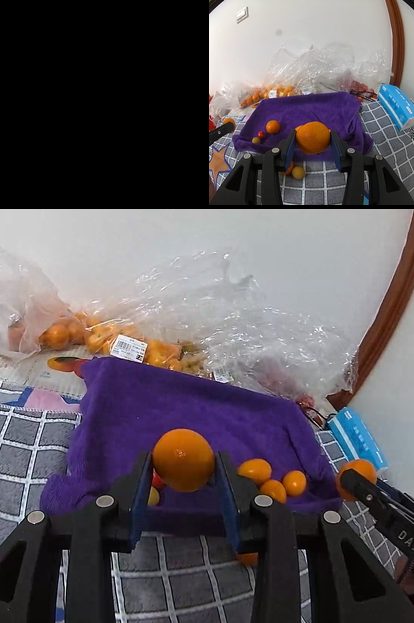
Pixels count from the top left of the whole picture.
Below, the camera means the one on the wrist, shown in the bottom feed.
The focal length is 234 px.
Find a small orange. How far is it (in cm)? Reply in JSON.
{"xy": [183, 459], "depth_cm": 10.7}
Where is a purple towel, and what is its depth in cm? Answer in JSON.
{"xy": [187, 407], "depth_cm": 32.9}
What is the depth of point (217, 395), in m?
0.35
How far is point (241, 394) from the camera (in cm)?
36.3
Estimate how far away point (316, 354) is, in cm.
33.1
